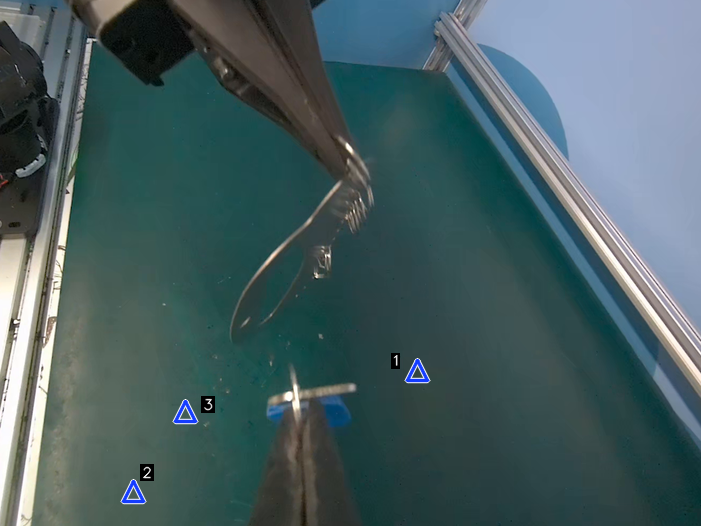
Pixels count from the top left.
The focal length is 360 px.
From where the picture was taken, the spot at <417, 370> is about 43.9cm away.
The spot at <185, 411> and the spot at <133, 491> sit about 6.4cm from each other.
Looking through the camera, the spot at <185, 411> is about 32.6cm away.
